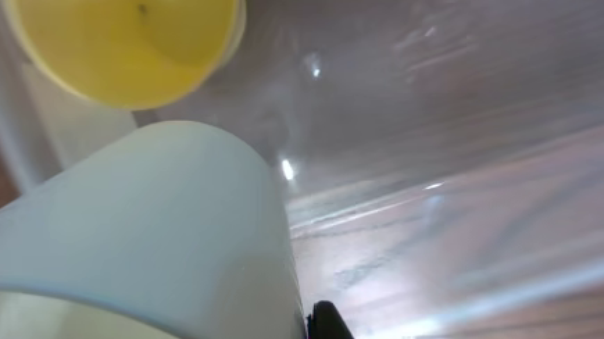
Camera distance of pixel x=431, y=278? I'd estimate 25.4 centimetres.
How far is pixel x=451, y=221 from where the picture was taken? 24.6 centimetres from the camera.
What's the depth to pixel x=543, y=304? Looks like 25.8 centimetres.
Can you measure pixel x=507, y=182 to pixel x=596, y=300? It's about 9.0 centimetres.
